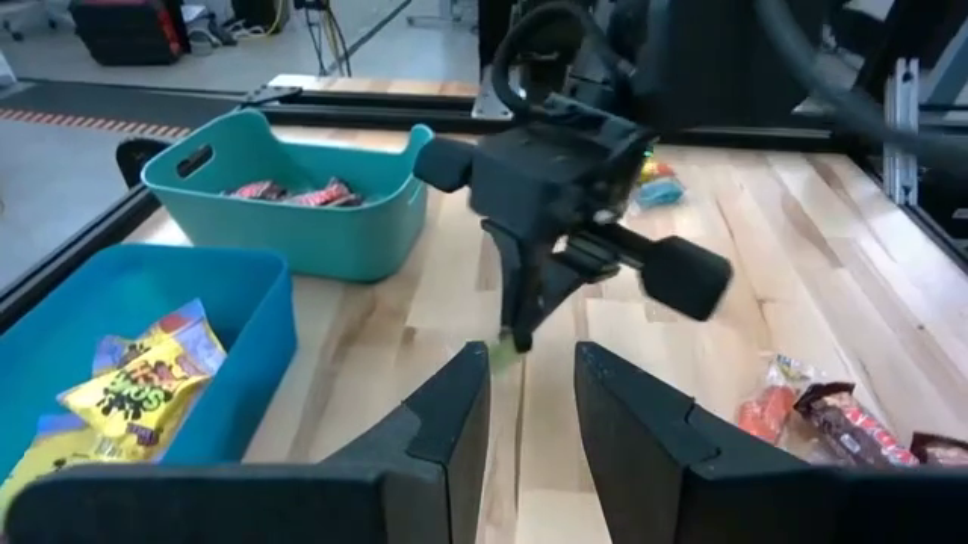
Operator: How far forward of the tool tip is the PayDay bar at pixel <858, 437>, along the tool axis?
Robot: 11.9 centimeters
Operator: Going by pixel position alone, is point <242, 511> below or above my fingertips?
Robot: Below
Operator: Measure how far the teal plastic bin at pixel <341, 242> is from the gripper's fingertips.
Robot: 26.7 centimeters
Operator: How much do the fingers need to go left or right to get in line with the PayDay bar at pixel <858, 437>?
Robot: Right 18.8 centimeters
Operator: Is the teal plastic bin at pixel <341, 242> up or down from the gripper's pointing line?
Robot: Down
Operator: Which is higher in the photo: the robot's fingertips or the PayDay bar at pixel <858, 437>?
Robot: The robot's fingertips
